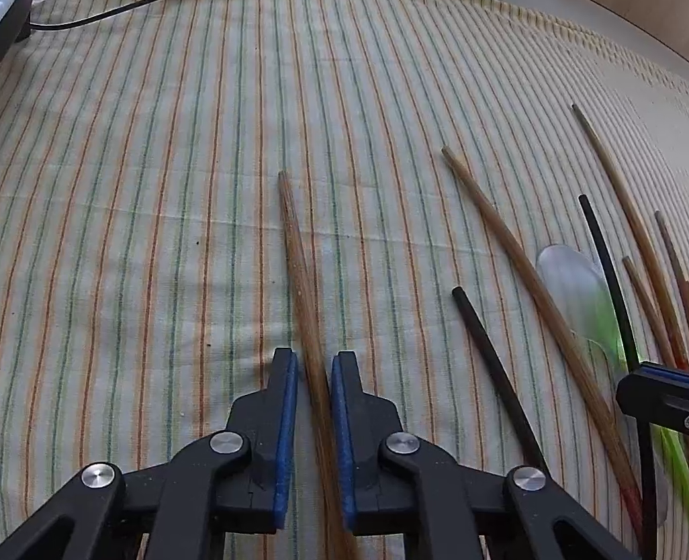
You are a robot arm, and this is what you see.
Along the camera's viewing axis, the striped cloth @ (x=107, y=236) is 5.0 inches out.
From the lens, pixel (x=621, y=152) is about 8.9 inches away.
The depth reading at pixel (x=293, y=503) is 4.3 inches.
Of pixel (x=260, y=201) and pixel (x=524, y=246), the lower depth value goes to pixel (x=260, y=201).
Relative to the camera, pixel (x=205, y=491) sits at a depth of 2.5 inches.
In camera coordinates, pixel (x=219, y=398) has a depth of 4.6 inches.
